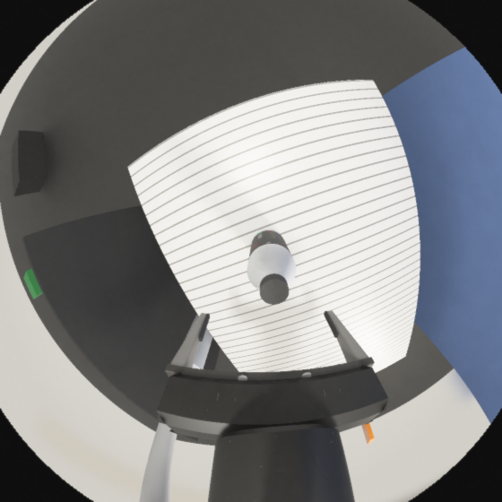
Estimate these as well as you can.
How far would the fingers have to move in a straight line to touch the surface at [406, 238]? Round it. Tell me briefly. 16 inches.
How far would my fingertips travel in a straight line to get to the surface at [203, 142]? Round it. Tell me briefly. About 12 inches from the surface at [203, 142].
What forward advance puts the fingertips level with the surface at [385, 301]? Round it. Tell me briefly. Around 8 inches to go.
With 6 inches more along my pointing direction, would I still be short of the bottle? nope
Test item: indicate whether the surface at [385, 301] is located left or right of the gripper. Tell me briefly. From what I can see, right.
